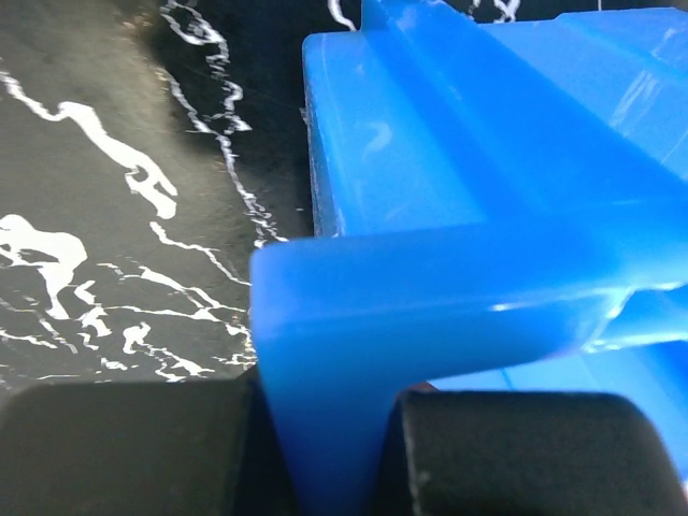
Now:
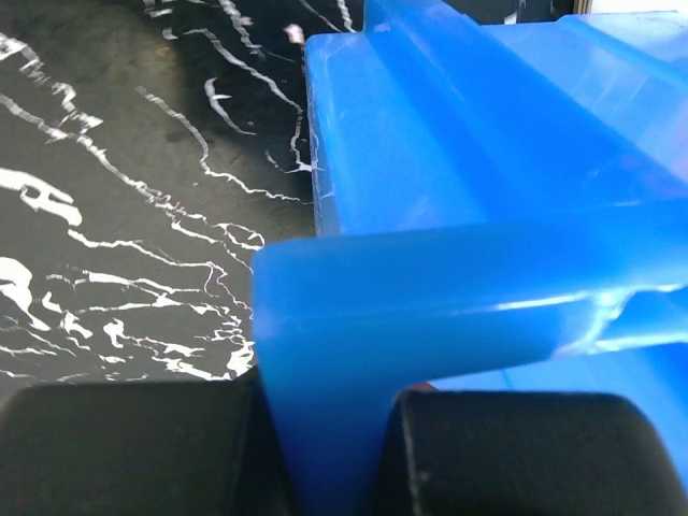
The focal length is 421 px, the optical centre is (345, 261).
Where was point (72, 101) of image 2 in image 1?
[235, 103]
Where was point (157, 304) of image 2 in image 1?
[194, 316]
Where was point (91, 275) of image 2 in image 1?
[146, 273]
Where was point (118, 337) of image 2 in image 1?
[135, 342]
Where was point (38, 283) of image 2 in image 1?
[86, 268]
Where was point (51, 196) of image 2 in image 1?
[157, 184]
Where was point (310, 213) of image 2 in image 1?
hidden
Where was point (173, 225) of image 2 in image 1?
[256, 242]
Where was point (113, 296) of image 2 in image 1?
[156, 298]
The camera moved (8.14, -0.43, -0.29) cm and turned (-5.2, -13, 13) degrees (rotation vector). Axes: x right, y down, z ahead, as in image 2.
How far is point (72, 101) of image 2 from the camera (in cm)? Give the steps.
In image 1: (235, 103)
Lens distortion: small
With the camera's turn undone = (235, 103) rotated by (5.2, 13, -13) degrees = (294, 84)
Parallax in x = 294 - 72 = 222 px
Pixels from centre = 294 - 345 = -51 px
Depth = (focal length · move right - pixels from centre · move ahead) / parallax = (421 · 8.14 - (-51) · (-0.29)) / 222 = (3426.94 - 14.79) / 222 = 3412.15 / 222 = 15.4 cm
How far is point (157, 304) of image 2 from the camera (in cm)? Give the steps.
In image 1: (194, 316)
Lens distortion: small
With the camera's turn undone = (194, 316) rotated by (5.2, 13, -13) degrees = (306, 296)
Parallax in x = 306 - 157 = 149 px
Pixels from centre = 306 - 345 = -39 px
Depth = (focal length · move right - pixels from centre · move ahead) / parallax = (421 · 8.14 - (-39) · (-0.29)) / 149 = (3426.94 - 11.31) / 149 = 3415.63 / 149 = 22.9 cm
